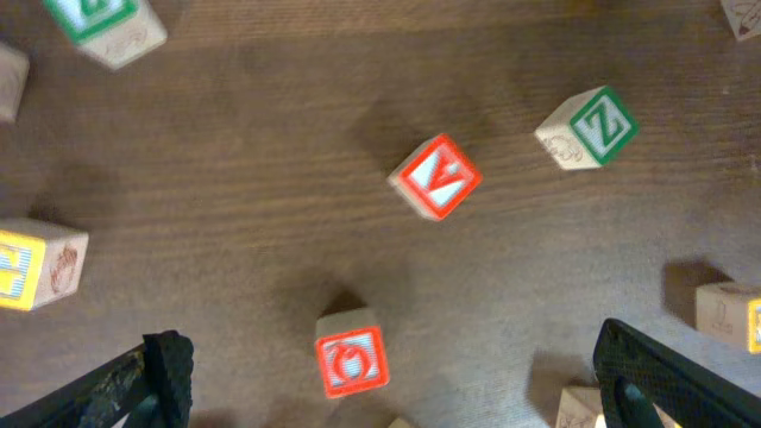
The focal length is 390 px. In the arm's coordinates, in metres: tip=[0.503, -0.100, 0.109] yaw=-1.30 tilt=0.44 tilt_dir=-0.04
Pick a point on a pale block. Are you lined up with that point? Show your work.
Pale block: pixel (728, 302)
Where the gripper would land: (349, 268)
Offset right in the image ≈ 0.215 m
Offset up in the image ≈ -0.020 m
Image right, in the arm's axes = (cos(yaw), sin(yaw)) = (cos(-1.30), sin(-1.30)) = (0.267, -0.964)
Image up, in the arm's axes = (-sin(yaw), cos(yaw)) = (0.964, 0.267)
Move = offset right × image right + offset up × image up = 0.215 × (0.267, -0.964) + (-0.020) × (0.964, 0.267) = (0.038, -0.213) m
New position = tip + move = (0.503, -0.100) + (0.038, -0.213) = (0.541, -0.313) m
Length of the move = √(0.038² + (-0.213)²) = 0.216 m
Lined up (within 0.02 m)? 0.216 ≥ 0.02, so no
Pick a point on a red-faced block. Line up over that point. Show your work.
Red-faced block: pixel (352, 363)
Where the gripper would land: (349, 268)
Offset right in the image ≈ -0.001 m
Offset up in the image ≈ -0.040 m
Image right, in the arm's axes = (cos(yaw), sin(yaw)) = (cos(-1.30), sin(-1.30)) = (0.267, -0.964)
Image up, in the arm's axes = (-sin(yaw), cos(yaw)) = (0.964, 0.267)
Move = offset right × image right + offset up × image up = -0.001 × (0.267, -0.964) + (-0.040) × (0.964, 0.267) = (-0.039, -0.010) m
New position = tip + move = (0.503, -0.100) + (-0.039, -0.010) = (0.464, -0.110) m
Length of the move = √((-0.039)² + (-0.010)²) = 0.040 m
Already lined up (within 0.02 m)? 0.040 ≥ 0.02, so no
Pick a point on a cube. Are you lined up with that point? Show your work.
Cube: pixel (590, 126)
Where the gripper would land: (349, 268)
Offset right in the image ≈ 0.118 m
Offset up in the image ≈ 0.075 m
Image right, in the arm's axes = (cos(yaw), sin(yaw)) = (cos(-1.30), sin(-1.30)) = (0.267, -0.964)
Image up, in the arm's axes = (-sin(yaw), cos(yaw)) = (0.964, 0.267)
Move = offset right × image right + offset up × image up = 0.118 × (0.267, -0.964) + 0.075 × (0.964, 0.267) = (0.104, -0.094) m
New position = tip + move = (0.503, -0.100) + (0.104, -0.094) = (0.607, -0.194) m
Length of the move = √(0.104² + (-0.094)²) = 0.140 m
Lined up (within 0.02 m)? 0.140 ≥ 0.02, so no
